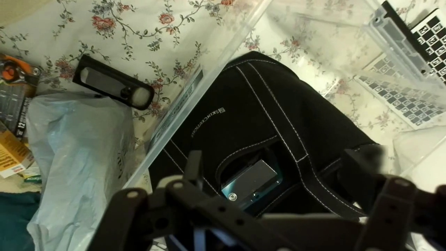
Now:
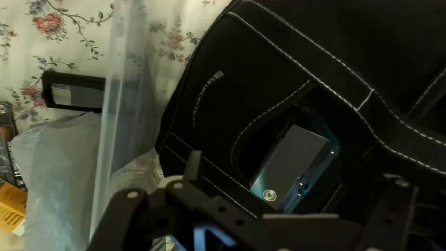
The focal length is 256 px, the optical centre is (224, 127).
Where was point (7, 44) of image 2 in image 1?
[63, 26]
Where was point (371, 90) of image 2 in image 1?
[306, 154]
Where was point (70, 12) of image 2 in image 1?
[123, 21]
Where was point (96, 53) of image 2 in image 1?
[129, 55]
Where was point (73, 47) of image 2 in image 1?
[114, 46]
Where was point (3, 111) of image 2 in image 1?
[36, 73]
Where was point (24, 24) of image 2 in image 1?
[84, 17]
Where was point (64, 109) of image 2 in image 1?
[84, 87]
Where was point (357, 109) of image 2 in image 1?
[296, 161]
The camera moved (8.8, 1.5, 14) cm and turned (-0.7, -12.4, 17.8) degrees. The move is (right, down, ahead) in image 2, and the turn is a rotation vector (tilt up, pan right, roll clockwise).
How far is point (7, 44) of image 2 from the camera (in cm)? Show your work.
Same point in image 1: (63, 26)
Lens distortion: small
With the camera's turn undone = (63, 26) rotated by (0.7, 12.4, -17.8) degrees = (111, 74)
Disparity in x = 111 - 7 = 104 px
Pixels from centre = 111 - 224 = -113 px
Depth = (focal length × move right - pixels from centre × move ahead) / disparity = (256 × 8.8 - (-113) × 14) / 104 = (2252.8 - (-1582)) / 104 = 3834.8 / 104 = 36.9 cm
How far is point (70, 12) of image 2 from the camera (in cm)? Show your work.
Same point in image 1: (123, 21)
Lens distortion: small
With the camera's turn undone = (123, 21) rotated by (0.7, 12.4, -17.8) degrees = (156, 50)
Disparity in x = 156 - 70 = 86 px
Pixels from centre = 156 - 224 = -68 px
Depth = (focal length × move right - pixels from centre × move ahead) / disparity = (256 × 8.8 - (-68) × 14) / 86 = (2252.8 - (-952)) / 86 = 3204.8 / 86 = 37.3 cm
